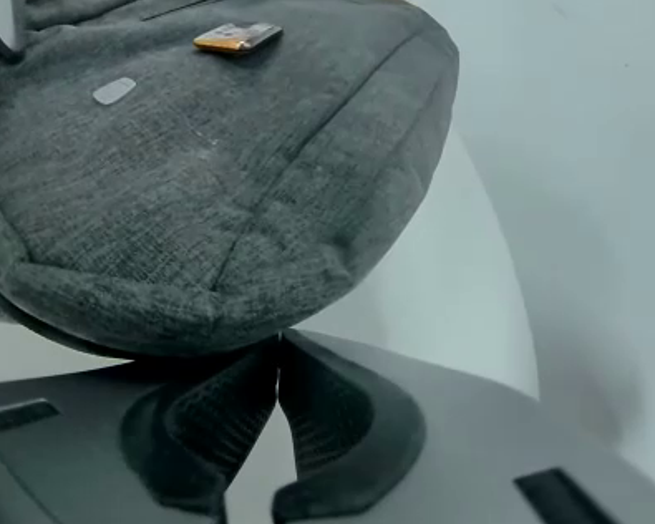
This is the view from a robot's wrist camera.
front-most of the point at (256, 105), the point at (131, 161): point at (131, 161)
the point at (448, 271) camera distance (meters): 0.199
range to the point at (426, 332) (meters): 0.166
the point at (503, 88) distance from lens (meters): 0.401
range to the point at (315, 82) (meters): 0.116
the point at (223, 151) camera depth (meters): 0.103
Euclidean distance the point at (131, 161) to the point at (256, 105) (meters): 0.070
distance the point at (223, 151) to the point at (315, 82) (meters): 0.067
